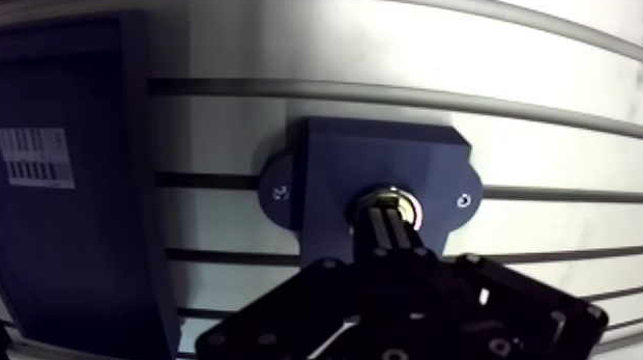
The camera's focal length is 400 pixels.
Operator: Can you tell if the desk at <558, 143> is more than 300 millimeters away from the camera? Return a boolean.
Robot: false
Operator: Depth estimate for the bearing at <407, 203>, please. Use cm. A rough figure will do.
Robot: 18
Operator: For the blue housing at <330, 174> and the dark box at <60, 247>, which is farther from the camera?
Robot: dark box
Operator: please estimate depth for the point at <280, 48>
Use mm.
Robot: 170
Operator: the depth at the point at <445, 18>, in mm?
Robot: 167
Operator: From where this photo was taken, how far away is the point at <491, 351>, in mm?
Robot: 79
